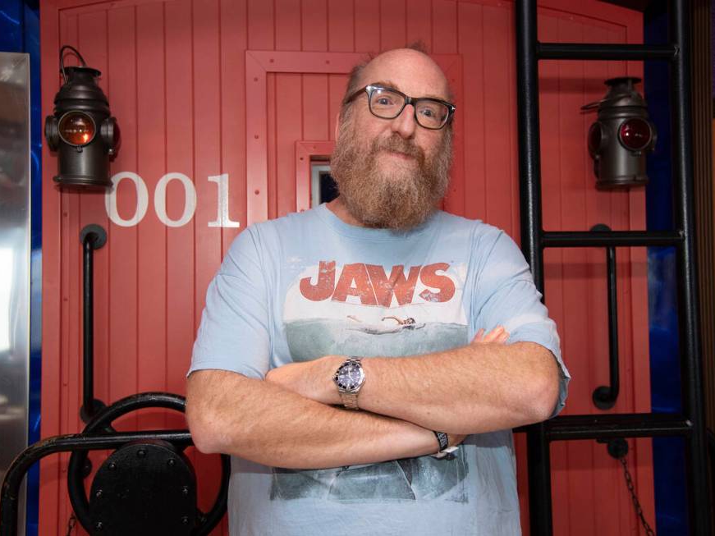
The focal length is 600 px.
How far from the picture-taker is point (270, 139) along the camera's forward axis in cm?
215

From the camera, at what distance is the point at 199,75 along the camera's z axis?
2.14 metres

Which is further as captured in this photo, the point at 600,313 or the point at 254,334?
the point at 600,313

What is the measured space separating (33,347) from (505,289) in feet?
5.39

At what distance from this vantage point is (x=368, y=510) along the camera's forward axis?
1.27 m

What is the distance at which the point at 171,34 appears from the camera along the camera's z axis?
214 centimetres

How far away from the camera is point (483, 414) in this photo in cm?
121

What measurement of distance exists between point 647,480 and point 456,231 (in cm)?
140

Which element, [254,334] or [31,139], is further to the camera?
[31,139]

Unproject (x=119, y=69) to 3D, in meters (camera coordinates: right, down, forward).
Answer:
(-0.84, -0.70, 2.13)

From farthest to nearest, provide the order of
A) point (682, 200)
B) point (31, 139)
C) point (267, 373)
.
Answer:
point (31, 139) → point (682, 200) → point (267, 373)

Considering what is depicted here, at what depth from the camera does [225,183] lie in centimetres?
214

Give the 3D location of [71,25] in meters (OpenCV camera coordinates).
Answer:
(-1.01, -0.85, 2.11)

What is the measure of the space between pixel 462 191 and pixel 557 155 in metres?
0.39

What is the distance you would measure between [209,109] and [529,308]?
1377 millimetres

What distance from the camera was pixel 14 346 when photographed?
2.06 metres

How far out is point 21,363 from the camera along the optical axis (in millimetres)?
2064

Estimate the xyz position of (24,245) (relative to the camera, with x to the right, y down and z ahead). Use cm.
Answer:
(-115, -8, 208)

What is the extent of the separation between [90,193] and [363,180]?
112 cm

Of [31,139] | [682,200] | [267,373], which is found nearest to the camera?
[267,373]

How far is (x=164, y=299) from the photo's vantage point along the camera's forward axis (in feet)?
6.98

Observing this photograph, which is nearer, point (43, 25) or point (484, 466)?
point (484, 466)

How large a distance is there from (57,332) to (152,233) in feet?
1.55
